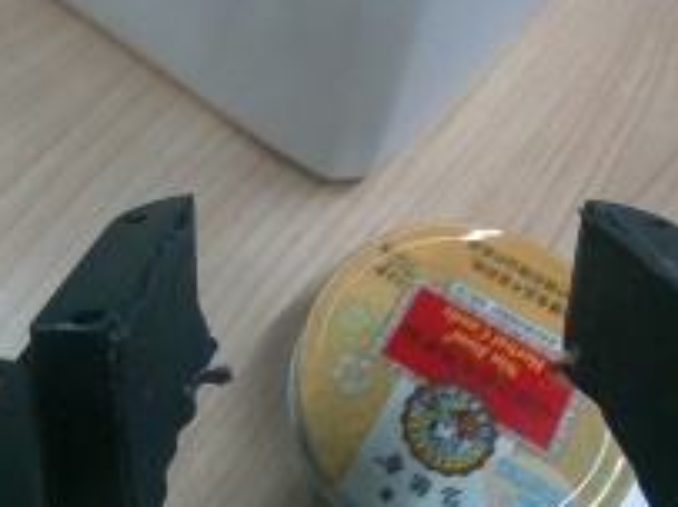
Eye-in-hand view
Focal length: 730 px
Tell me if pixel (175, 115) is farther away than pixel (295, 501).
Yes

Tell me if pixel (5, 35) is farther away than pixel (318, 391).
Yes

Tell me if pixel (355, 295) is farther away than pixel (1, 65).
No

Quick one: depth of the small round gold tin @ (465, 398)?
~143 millimetres

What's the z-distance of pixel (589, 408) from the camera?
~145 millimetres

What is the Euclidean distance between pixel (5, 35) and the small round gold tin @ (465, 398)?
~159 millimetres

